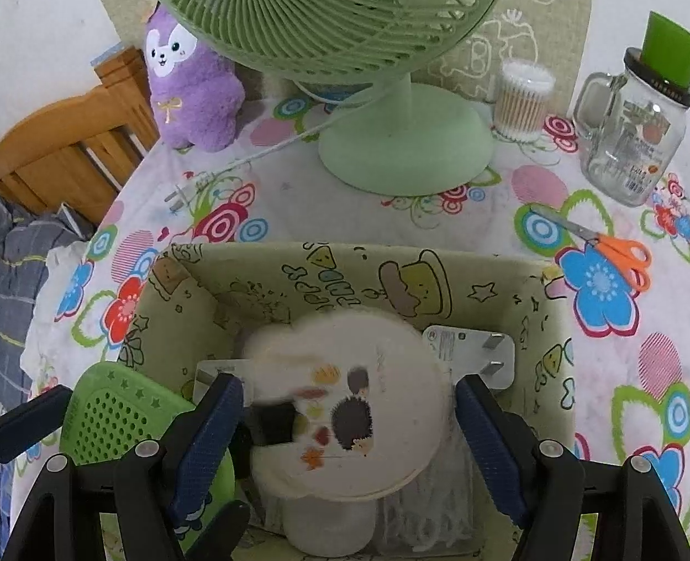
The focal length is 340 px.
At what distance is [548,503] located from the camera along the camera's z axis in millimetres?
50

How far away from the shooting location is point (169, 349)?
161 mm

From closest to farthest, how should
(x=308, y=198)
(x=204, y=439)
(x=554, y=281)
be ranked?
1. (x=204, y=439)
2. (x=554, y=281)
3. (x=308, y=198)

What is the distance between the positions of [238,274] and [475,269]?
11.1cm

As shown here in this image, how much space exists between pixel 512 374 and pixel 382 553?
11.3 centimetres

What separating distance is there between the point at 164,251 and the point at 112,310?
17.9cm

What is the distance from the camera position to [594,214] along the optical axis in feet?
0.80

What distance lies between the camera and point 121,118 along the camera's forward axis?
416 mm

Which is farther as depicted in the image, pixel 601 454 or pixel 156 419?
pixel 601 454

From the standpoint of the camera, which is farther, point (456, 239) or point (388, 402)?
point (456, 239)

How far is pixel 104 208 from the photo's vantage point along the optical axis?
2.242ft

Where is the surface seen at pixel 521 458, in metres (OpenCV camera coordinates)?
(0.043, 0.043, 0.066)

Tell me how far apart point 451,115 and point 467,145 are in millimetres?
41

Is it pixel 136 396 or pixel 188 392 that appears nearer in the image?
pixel 136 396

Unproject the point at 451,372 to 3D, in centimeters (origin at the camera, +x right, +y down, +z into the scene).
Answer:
(4.7, 4.1, 14.3)

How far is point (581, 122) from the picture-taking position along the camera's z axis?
0.25 m

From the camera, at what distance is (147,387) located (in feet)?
0.36

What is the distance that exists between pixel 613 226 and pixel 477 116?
0.17 meters

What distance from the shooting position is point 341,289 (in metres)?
0.16

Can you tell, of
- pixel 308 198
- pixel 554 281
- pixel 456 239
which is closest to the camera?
pixel 554 281

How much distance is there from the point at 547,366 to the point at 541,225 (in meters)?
0.17

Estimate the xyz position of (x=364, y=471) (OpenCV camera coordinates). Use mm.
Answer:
(6, 62, 98)

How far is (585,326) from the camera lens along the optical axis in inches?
7.82
